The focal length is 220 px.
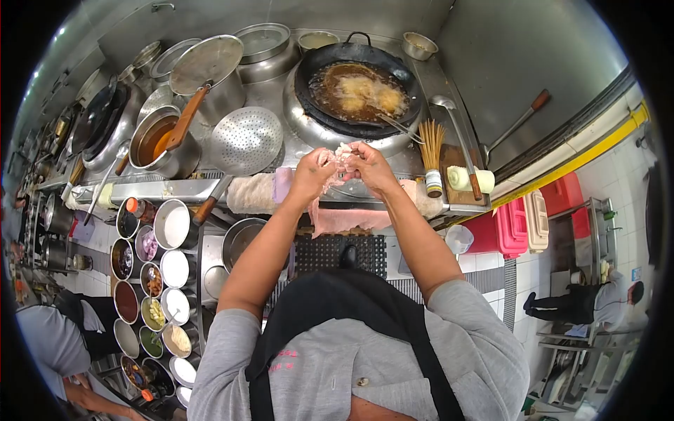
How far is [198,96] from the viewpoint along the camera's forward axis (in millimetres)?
438

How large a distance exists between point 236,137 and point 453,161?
0.789 meters

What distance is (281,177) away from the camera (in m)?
0.548

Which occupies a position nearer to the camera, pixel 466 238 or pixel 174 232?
pixel 174 232

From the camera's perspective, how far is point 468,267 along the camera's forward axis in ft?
4.523

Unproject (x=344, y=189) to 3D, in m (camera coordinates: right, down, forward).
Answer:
(0.034, -0.077, 0.631)

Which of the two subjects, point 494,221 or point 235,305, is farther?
point 494,221

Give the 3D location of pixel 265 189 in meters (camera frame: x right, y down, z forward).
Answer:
(-0.200, -0.079, 0.615)

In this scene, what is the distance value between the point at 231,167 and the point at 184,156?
0.201 m

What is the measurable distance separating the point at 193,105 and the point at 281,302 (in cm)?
49.5

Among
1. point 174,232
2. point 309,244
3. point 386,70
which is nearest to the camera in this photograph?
point 174,232

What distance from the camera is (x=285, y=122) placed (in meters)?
0.729

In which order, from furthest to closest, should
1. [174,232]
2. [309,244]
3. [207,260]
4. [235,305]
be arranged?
1. [309,244]
2. [207,260]
3. [174,232]
4. [235,305]

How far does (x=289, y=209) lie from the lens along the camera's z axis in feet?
1.287

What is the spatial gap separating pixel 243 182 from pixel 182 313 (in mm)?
462

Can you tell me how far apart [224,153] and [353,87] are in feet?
1.632

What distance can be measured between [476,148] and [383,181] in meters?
0.602

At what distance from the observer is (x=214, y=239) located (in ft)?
3.633

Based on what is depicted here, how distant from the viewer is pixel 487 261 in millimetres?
1389

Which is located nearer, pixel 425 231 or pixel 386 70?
pixel 425 231

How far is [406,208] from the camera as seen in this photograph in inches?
15.59

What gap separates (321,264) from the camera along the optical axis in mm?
1317

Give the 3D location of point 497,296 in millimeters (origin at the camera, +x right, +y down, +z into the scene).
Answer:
(1371, 678, 1313)
